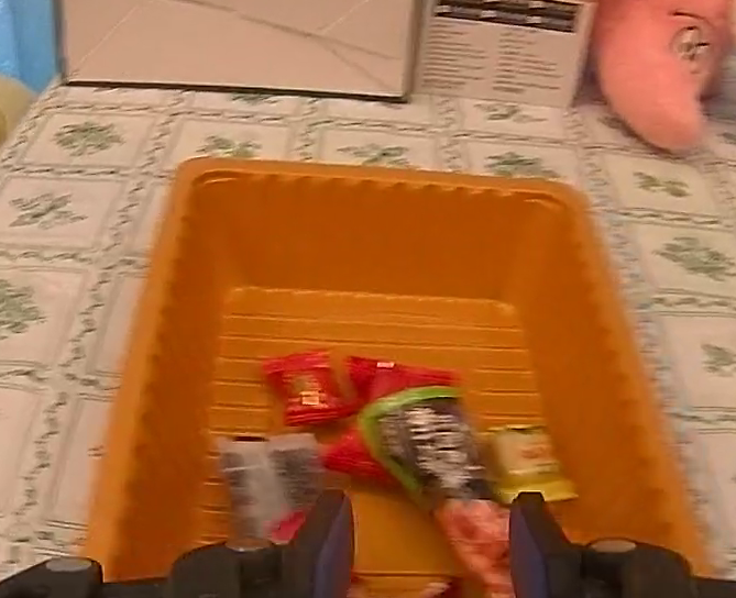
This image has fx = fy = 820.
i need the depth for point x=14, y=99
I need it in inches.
~37.7 in
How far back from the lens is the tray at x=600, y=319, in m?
~0.361 m
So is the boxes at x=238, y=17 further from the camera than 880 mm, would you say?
no
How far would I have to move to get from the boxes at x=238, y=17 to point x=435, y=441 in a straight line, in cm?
~37.5 cm
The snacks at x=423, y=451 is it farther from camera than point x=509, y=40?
no
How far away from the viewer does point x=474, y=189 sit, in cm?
~42.2 cm
